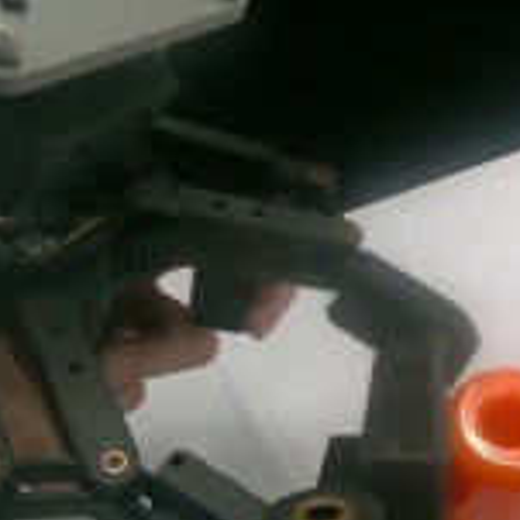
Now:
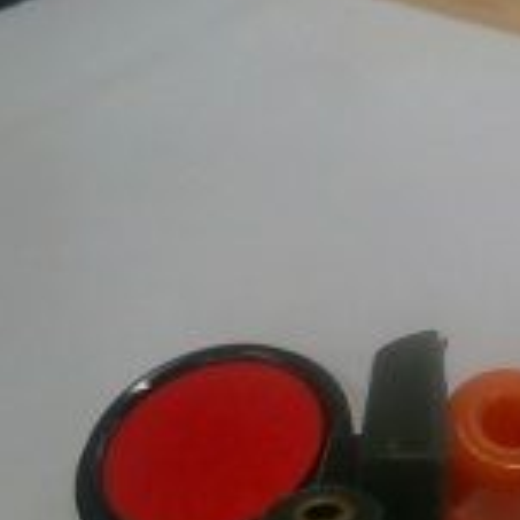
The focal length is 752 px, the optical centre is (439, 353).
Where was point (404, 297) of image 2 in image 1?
out of view
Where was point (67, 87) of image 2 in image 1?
out of view
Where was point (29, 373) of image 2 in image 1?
out of view
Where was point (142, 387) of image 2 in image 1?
out of view
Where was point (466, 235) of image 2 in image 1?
out of view
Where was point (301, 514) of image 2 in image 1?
on the gripper
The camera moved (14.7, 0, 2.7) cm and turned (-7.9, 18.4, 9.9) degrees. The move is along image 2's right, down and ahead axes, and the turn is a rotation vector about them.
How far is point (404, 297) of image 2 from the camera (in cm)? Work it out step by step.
In image 1: out of view, so can't triangulate
Estimated depth ~ 23.6 cm
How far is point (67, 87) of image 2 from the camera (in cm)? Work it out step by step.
In image 1: out of view, so can't triangulate
Estimated depth ~ 36.7 cm
